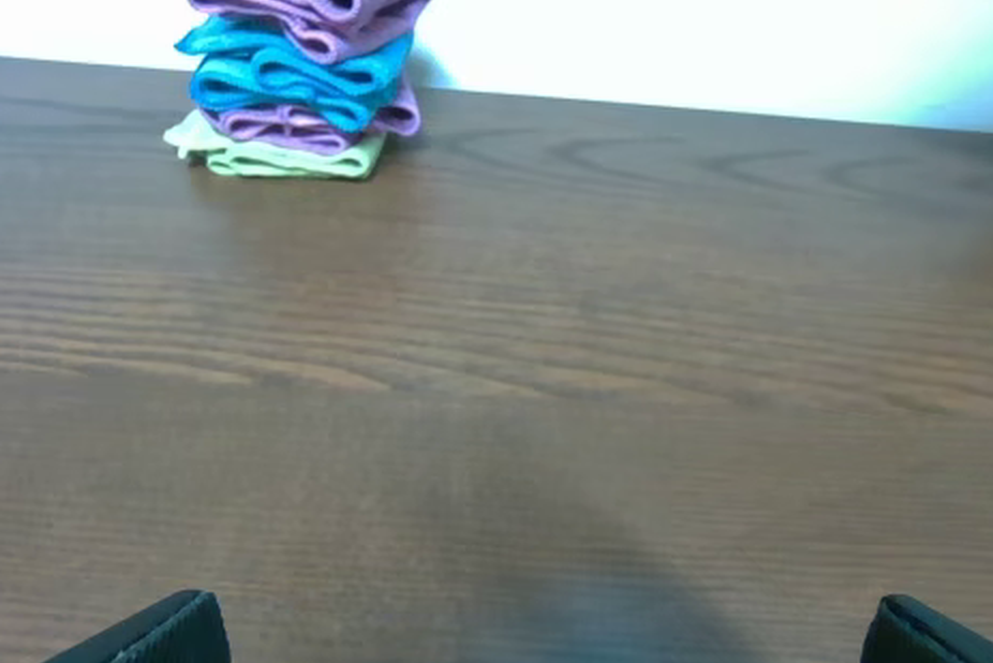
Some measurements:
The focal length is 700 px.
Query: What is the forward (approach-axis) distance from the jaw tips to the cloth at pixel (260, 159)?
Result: 0.38 meters
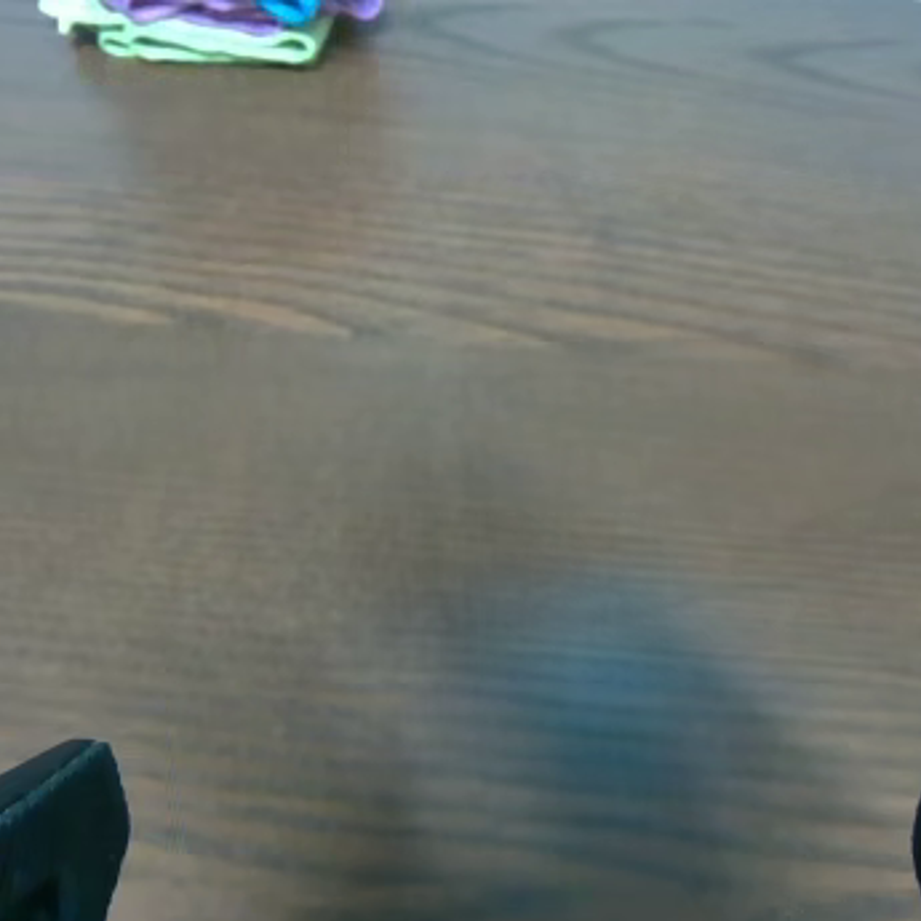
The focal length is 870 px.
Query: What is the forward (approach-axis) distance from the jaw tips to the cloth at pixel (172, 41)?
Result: 0.39 meters
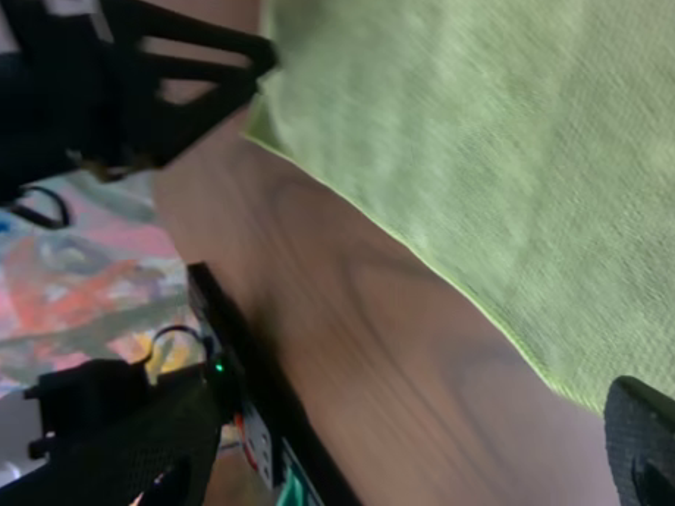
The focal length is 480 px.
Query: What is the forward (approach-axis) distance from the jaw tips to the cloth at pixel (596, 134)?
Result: 0.06 meters
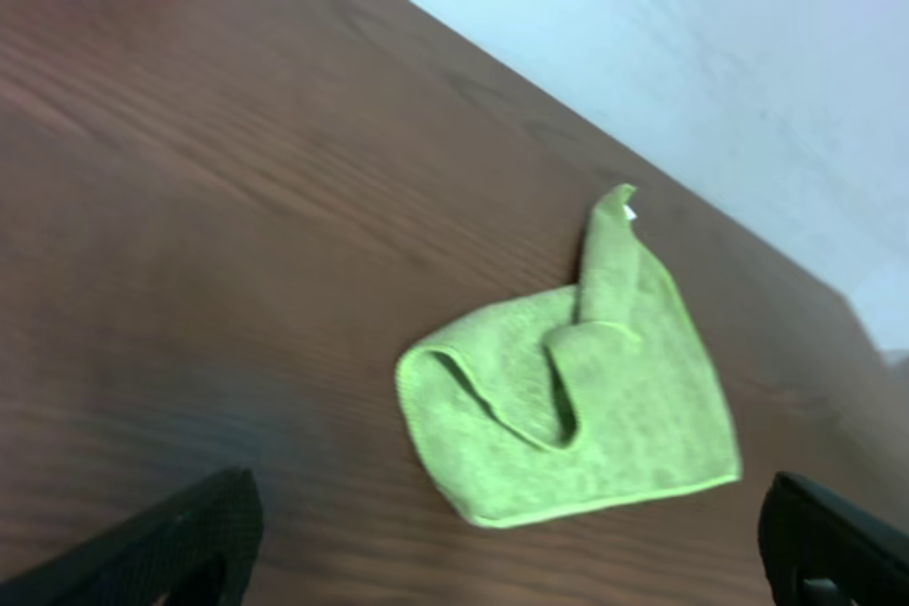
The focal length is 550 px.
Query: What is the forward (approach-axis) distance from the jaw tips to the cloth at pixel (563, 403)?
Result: 0.20 meters
